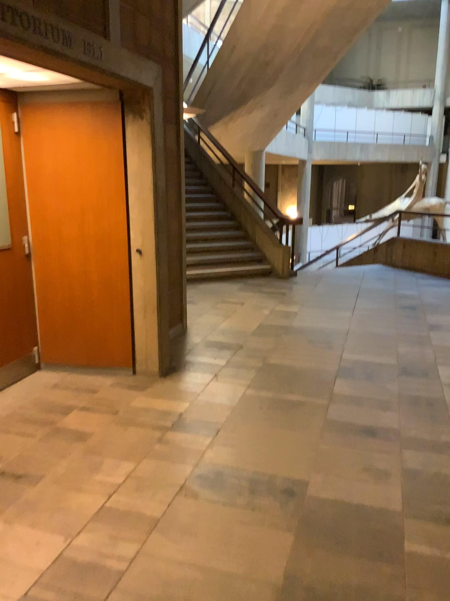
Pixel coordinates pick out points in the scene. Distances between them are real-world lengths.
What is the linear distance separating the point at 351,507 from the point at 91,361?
2319 mm

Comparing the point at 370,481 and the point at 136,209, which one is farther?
the point at 136,209

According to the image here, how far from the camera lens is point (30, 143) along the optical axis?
3.60 metres

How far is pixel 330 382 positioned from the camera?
12.7 ft

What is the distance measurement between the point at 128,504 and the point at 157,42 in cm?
348

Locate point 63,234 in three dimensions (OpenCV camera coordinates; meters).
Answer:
(-1.20, -0.44, 3.74)

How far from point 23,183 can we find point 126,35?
4.33 feet

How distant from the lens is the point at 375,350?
459 cm

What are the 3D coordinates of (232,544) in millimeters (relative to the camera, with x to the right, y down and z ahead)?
(34, 1066, 2141)

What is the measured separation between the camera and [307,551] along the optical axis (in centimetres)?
210

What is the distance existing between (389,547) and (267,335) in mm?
2933

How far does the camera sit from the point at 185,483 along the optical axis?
8.45 feet

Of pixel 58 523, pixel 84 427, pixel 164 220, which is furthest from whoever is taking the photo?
pixel 164 220

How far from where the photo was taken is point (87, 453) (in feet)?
9.41

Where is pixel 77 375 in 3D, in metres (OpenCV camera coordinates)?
(-1.15, 0.64, 3.96)

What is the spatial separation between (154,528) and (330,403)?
5.47 feet

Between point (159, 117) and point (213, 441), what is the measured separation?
89.7 inches

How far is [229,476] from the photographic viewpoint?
8.68ft

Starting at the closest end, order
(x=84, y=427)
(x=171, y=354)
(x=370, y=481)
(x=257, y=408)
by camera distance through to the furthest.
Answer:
(x=370, y=481) → (x=84, y=427) → (x=257, y=408) → (x=171, y=354)

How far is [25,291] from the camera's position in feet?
12.6

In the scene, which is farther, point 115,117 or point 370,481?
point 115,117

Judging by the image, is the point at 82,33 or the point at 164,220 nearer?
the point at 82,33

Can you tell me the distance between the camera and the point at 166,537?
2186mm
